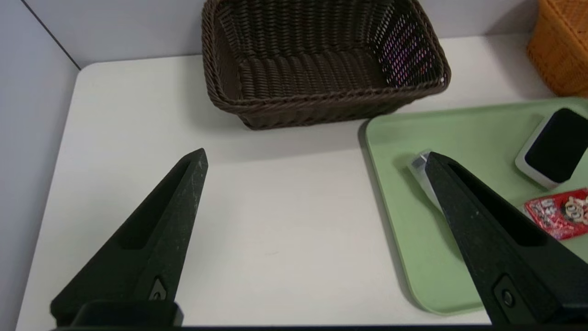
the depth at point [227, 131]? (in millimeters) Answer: approximately 430 millimeters
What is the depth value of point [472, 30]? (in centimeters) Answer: approximately 53.1 centimeters
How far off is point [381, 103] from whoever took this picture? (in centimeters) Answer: approximately 39.1 centimeters
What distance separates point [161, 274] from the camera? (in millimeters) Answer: approximately 78 millimeters
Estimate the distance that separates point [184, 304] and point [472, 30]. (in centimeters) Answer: approximately 63.2 centimeters
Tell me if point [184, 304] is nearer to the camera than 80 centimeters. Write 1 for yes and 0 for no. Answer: 1
